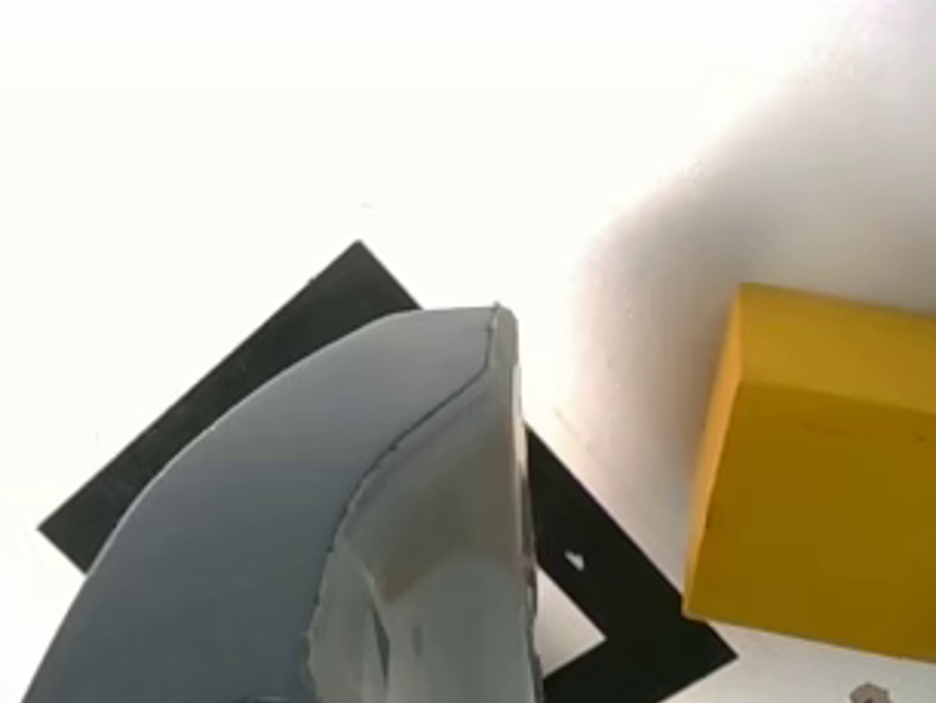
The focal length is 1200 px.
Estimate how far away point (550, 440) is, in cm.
21.8
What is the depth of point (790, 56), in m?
0.182
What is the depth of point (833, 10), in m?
0.178
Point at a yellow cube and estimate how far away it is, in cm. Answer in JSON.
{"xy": [851, 471], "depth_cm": 16.6}
